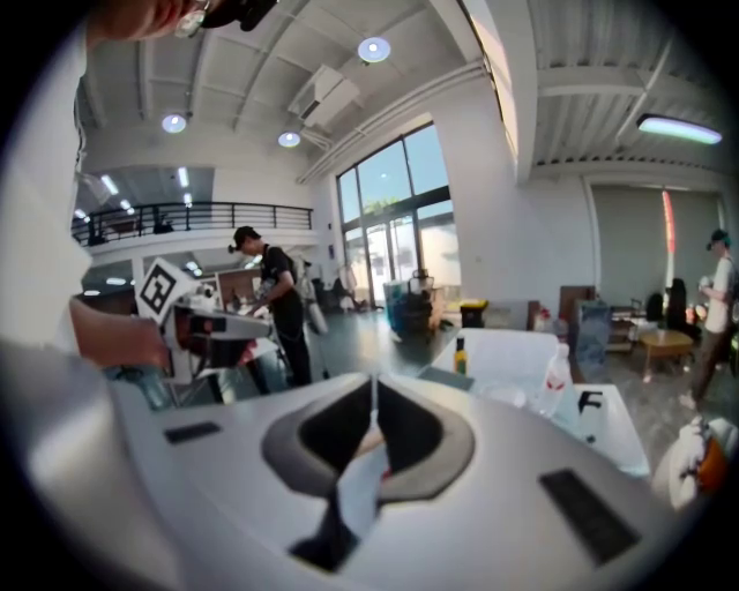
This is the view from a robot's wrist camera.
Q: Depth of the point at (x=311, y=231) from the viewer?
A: Estimated at 5.81 m.
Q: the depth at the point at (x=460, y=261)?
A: That's 3.01 m.
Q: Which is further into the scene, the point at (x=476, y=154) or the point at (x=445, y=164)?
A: The point at (x=445, y=164) is further.
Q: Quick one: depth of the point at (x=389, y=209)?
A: Close to 4.15 m.
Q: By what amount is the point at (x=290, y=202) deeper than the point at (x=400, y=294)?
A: by 2.23 m
